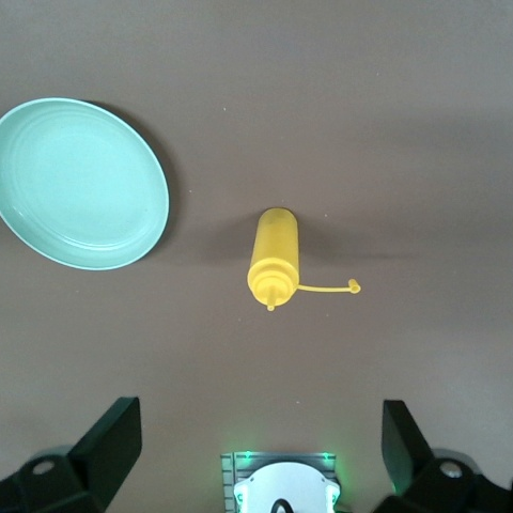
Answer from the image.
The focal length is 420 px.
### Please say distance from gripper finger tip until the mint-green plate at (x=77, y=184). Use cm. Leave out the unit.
41.6

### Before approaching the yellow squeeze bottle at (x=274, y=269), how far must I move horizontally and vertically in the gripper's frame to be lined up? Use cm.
0.3 to the left; 2.6 up

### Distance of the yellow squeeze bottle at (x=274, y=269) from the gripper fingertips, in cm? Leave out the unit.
21.0

